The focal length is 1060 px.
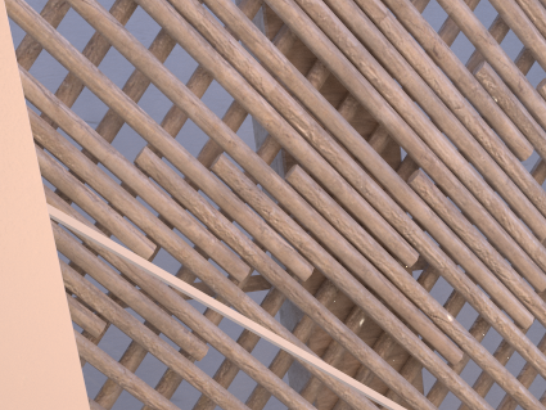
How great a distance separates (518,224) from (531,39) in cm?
33

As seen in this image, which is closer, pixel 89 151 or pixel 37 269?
pixel 37 269

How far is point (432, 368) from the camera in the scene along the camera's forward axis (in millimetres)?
2155

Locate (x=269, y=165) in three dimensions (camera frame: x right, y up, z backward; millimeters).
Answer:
(-5, 63, -2134)

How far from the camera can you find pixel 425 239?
7.11ft

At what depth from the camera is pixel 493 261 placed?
2.22 meters

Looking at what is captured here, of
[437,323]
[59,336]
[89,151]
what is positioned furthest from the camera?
[437,323]

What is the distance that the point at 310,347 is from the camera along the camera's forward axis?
216 centimetres

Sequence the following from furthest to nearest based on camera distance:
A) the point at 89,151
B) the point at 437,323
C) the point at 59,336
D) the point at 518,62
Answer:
the point at 518,62 → the point at 437,323 → the point at 89,151 → the point at 59,336

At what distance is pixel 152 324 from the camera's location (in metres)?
1.97

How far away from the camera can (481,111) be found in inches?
88.3

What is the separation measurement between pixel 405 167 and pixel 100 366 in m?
0.72

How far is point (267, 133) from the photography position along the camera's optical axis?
216 cm

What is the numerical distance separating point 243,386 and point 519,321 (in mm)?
1526

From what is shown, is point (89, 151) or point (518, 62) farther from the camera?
point (518, 62)

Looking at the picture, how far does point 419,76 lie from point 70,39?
1.61 m

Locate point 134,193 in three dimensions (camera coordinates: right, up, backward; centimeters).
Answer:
(-24, 1, -203)

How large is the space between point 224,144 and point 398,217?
1.15 ft

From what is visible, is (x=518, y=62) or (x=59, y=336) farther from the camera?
(x=518, y=62)

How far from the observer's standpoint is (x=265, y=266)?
2042 millimetres

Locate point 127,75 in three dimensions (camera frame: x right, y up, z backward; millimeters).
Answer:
(-414, 334, -3588)

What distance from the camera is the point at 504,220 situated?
7.35 ft

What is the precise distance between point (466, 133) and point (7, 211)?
177 centimetres
